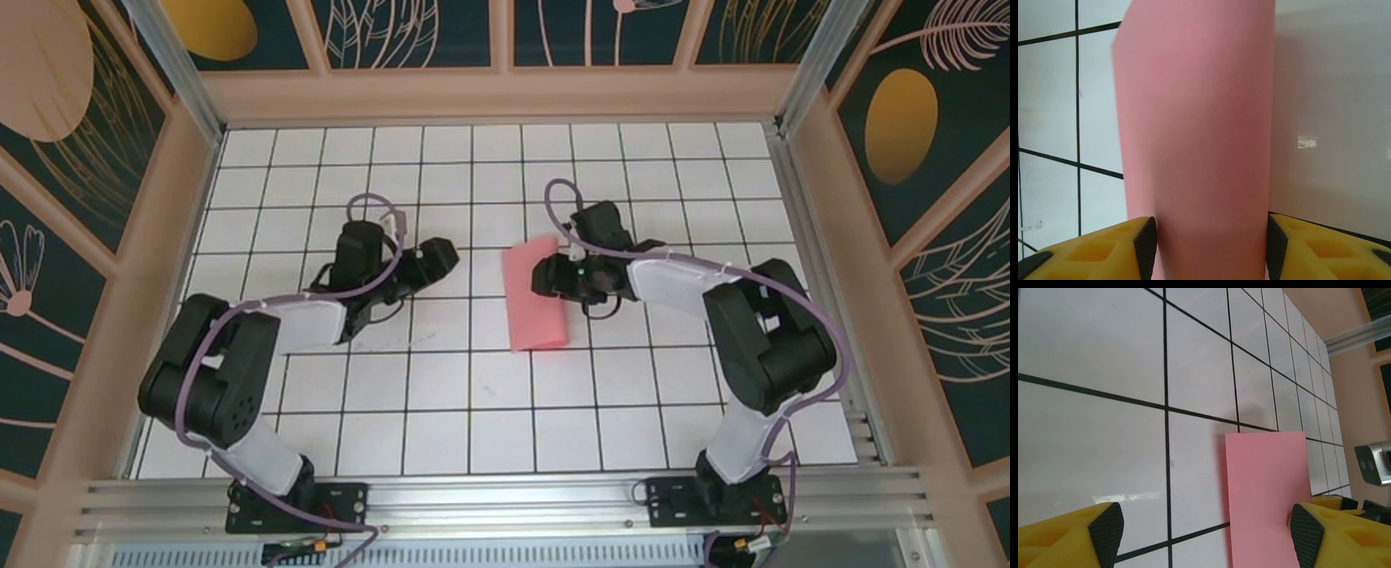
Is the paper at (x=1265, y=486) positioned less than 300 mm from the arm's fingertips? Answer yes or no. Yes
